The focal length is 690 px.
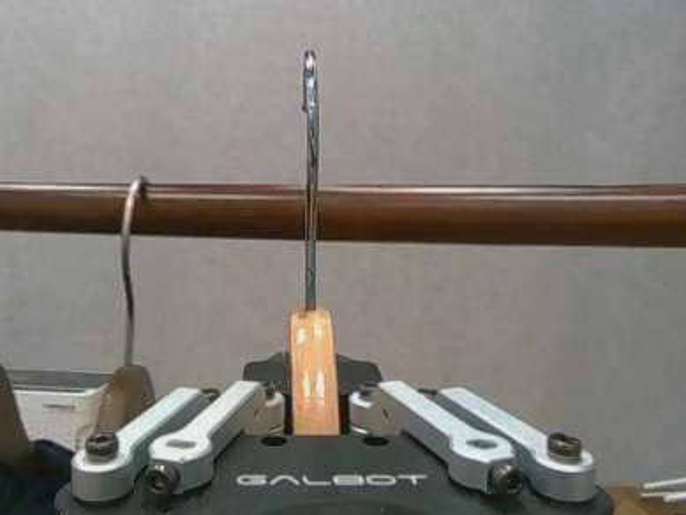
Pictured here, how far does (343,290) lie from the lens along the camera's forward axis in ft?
6.46

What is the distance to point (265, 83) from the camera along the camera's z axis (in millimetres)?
1958

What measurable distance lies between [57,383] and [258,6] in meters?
1.18

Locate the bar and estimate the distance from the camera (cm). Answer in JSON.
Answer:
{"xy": [512, 216], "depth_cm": 27.5}

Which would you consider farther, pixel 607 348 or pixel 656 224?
pixel 607 348

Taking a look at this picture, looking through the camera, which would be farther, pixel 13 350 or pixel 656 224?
pixel 13 350

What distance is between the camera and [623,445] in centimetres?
203.5

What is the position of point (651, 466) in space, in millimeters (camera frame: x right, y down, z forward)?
(853, 579, 2041)

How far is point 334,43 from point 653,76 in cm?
93.6

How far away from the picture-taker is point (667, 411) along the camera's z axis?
204.3 cm

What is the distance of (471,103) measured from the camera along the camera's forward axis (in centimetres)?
201.4

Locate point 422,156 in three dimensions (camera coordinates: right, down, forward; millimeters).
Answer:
(224, -292, 1992)

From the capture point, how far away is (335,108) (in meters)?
1.96

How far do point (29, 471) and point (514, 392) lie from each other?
1776 mm

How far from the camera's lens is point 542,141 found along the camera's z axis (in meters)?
2.03

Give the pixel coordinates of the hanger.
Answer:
(316, 355)

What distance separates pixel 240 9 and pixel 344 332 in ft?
3.21

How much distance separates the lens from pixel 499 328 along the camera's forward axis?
6.600ft
